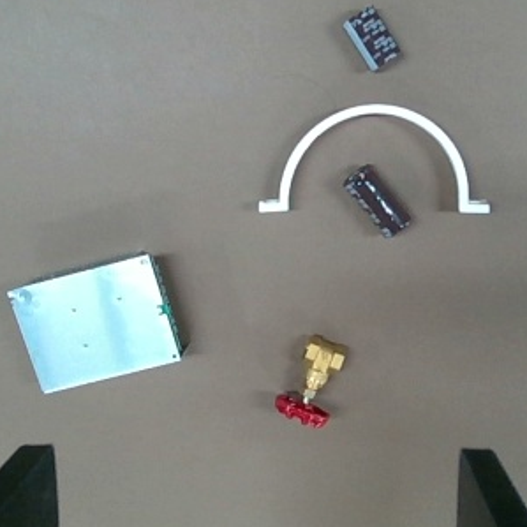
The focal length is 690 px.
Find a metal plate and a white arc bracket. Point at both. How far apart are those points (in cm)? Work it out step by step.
Metal plate: at (96, 325), depth ≈ 59.3 cm
White arc bracket: at (374, 110), depth ≈ 57.8 cm
Difference across the image ≈ 30.3 cm
Depth difference = 59.3 − 57.8 = 1.5 cm
Distance = √(difference across the image² + depth difference²) = √(30.3² + 1.5²) = 30.3 cm
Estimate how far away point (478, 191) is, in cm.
60.6
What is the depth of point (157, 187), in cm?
61.0
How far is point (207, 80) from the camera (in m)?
0.59
